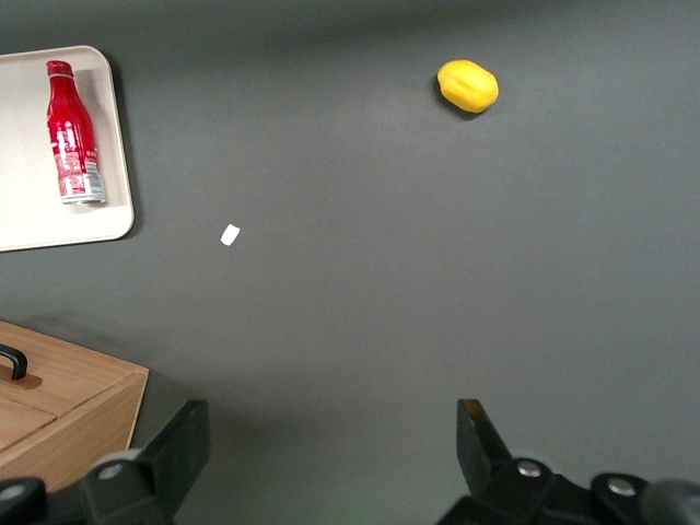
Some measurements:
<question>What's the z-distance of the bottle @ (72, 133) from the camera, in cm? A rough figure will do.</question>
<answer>57 cm</answer>
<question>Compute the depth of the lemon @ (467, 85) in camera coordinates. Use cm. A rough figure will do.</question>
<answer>54 cm</answer>
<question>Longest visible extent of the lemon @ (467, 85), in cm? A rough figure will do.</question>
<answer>8 cm</answer>
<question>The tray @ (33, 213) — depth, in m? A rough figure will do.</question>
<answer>0.61 m</answer>
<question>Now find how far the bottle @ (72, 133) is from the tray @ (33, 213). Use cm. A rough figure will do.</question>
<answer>14 cm</answer>
